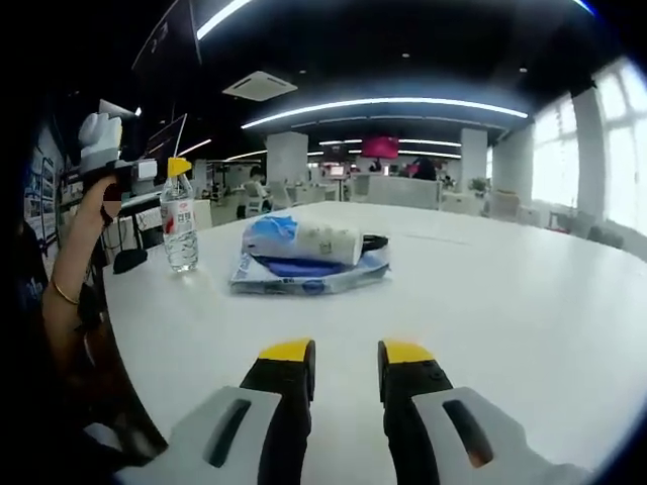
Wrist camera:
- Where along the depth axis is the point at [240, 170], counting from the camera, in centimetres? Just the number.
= 441.0
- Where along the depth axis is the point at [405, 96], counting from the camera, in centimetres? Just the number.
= 320.6
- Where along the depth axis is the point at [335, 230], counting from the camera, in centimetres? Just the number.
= 28.7
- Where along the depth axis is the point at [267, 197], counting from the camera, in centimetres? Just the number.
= 365.4
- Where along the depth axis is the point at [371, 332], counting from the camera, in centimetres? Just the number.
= 19.8
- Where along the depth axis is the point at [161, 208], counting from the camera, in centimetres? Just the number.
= 24.4
